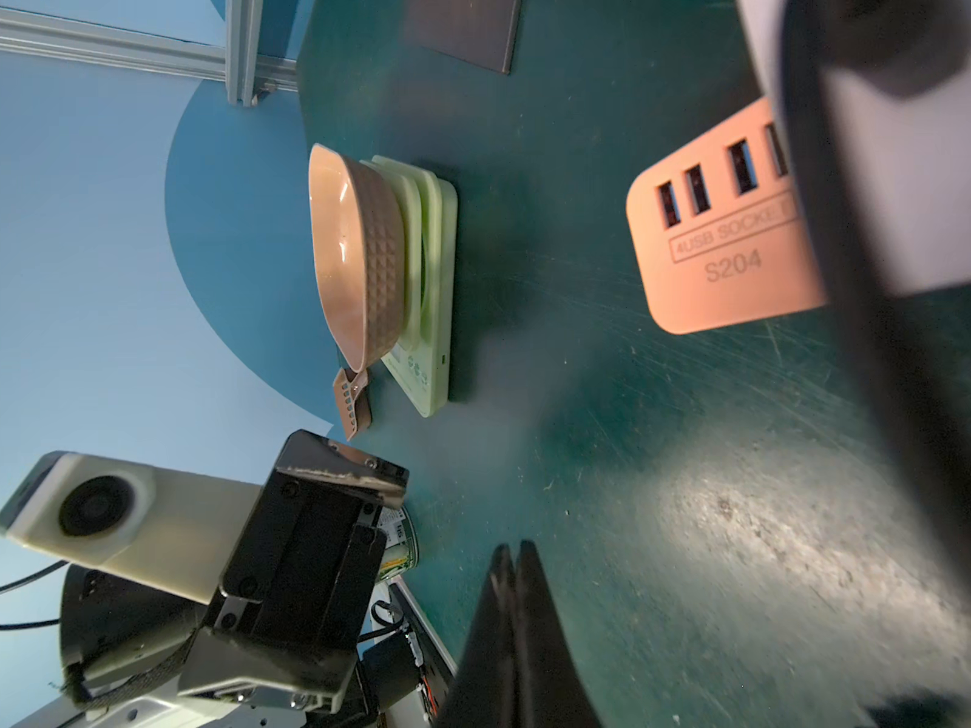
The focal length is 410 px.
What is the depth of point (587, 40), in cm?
17.1
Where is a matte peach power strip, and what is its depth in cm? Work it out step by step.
Location: (718, 231)
Endpoints: (691, 142), (742, 321)
Apparent size = sqrt((742 - 691)^2 + (321 - 142)^2) = 186 px
Actual size: about 4.8 cm
Depth = focal length * actual size / apparent size = 410 * 4.8 / 186 = 10.6 cm
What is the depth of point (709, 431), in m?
0.15
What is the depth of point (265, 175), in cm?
66.7
